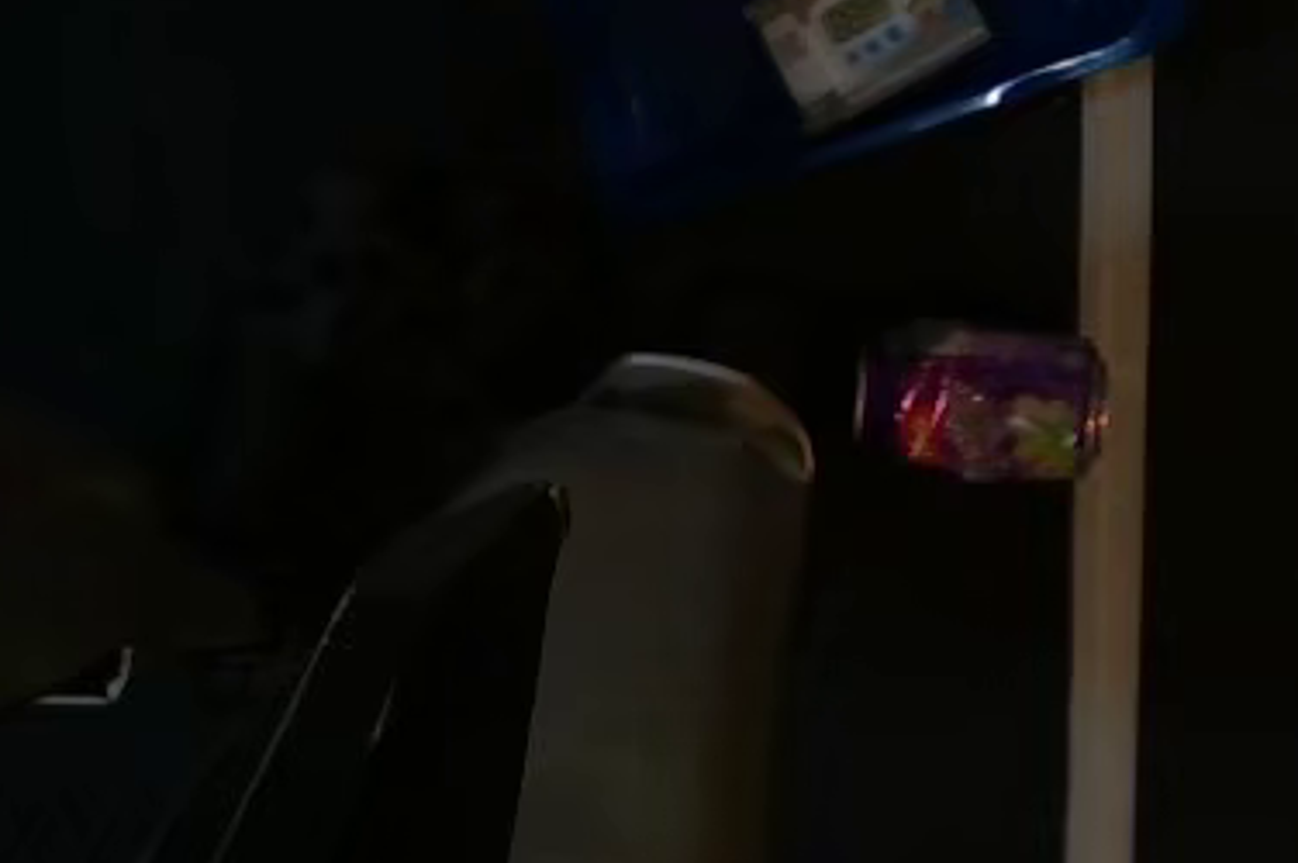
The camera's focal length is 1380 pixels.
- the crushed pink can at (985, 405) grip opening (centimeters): 7
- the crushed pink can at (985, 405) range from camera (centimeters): 58
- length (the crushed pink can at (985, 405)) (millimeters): 106
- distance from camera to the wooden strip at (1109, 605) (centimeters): 64
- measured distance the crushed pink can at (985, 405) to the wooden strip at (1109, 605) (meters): 0.13
